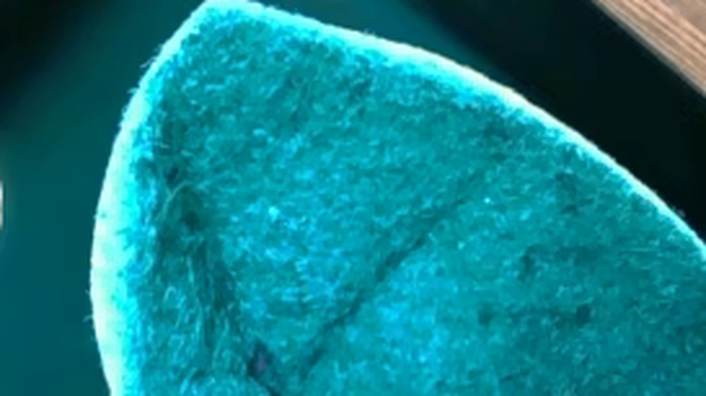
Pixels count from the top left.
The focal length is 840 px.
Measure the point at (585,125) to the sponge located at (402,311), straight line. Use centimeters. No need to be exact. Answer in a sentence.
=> The distance from the point at (585,125) to the sponge located at (402,311) is 14 centimeters.
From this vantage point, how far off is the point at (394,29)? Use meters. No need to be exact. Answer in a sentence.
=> From the lens, the point at (394,29) is about 0.21 meters away.
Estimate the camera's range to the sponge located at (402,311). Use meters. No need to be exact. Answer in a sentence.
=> The z-distance from the camera to the sponge located at (402,311) is 0.09 meters.
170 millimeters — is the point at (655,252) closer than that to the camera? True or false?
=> True
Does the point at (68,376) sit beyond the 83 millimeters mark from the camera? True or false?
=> True
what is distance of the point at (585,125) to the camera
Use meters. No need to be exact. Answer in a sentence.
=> The point at (585,125) has a depth from the camera of 0.21 meters.
